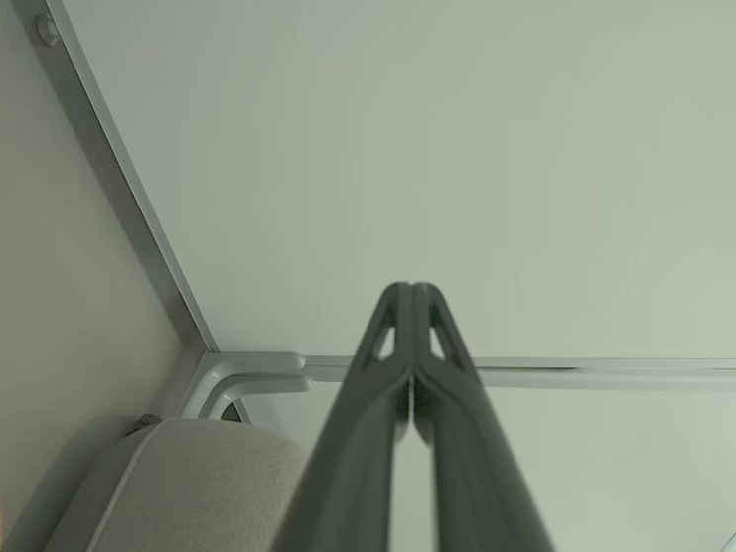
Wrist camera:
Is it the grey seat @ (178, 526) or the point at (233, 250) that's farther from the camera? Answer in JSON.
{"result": "point at (233, 250)"}

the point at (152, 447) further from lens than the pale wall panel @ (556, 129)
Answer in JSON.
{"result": true}

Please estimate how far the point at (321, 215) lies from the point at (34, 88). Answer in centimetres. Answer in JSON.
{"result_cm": 37.5}

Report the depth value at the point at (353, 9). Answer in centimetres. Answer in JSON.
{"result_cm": 49.9}

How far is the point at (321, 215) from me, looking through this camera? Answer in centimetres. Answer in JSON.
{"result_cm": 66.6}

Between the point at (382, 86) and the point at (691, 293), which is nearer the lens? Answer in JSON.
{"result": "point at (382, 86)"}

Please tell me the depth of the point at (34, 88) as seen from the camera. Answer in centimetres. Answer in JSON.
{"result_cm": 59.2}

